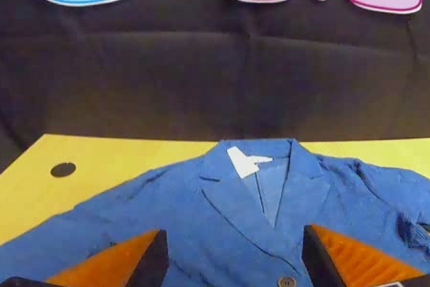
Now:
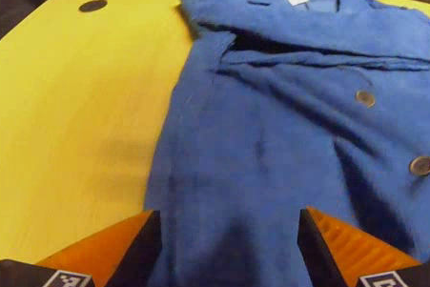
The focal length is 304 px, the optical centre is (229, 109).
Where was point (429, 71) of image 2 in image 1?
hidden
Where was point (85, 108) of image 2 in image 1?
out of view
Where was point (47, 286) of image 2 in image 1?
on the gripper
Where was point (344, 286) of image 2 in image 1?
on the gripper
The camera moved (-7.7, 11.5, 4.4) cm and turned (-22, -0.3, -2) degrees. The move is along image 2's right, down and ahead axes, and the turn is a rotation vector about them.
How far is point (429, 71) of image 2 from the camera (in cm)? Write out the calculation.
Match in image 1: hidden, so can't triangulate
Depth: about 30.2 cm
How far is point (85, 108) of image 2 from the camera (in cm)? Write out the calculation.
Match in image 1: out of view, so can't triangulate
Depth: about 26.8 cm
